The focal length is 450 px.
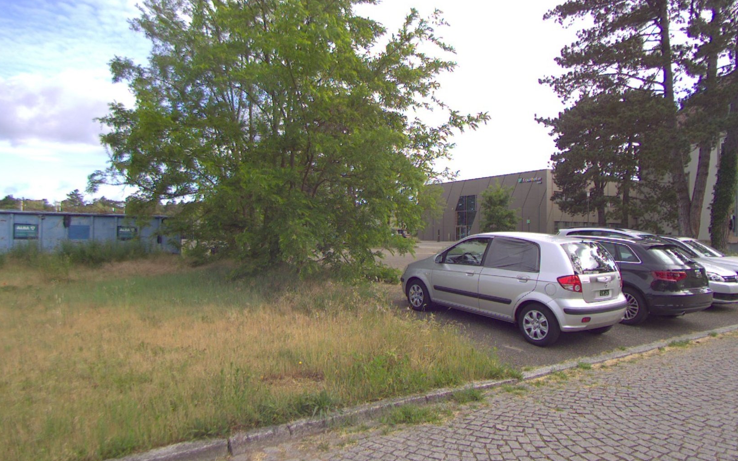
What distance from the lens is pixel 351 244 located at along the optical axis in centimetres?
1002

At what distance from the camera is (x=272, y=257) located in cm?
985

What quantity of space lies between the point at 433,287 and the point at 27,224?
13997 millimetres

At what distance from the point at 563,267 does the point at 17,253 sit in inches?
592

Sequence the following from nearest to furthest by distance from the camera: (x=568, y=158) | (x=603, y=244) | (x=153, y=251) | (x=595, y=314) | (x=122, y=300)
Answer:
(x=595, y=314) < (x=603, y=244) < (x=122, y=300) < (x=153, y=251) < (x=568, y=158)

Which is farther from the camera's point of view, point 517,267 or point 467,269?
point 467,269

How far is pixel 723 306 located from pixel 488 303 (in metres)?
6.04

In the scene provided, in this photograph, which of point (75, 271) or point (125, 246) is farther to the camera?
point (125, 246)

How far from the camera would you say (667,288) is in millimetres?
7419

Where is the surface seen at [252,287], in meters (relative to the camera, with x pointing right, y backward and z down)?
(-2.29, -8.71, 1.09)

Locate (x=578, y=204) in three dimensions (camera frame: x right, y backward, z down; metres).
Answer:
(21.84, -47.79, -2.62)

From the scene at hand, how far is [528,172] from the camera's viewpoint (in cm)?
6433

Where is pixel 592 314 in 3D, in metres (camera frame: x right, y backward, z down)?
(3.04, -6.23, 1.09)

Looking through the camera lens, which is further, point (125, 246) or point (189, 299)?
point (125, 246)

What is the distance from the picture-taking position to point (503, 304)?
669cm

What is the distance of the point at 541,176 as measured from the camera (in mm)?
62703

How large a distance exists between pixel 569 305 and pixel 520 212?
206 ft

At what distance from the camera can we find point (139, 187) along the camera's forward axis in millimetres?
12549

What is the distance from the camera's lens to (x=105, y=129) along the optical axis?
39.4ft

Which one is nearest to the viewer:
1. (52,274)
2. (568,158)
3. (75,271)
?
(52,274)

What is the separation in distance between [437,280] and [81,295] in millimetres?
6462

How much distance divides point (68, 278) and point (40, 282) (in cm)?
58

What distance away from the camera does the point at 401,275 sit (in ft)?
28.0
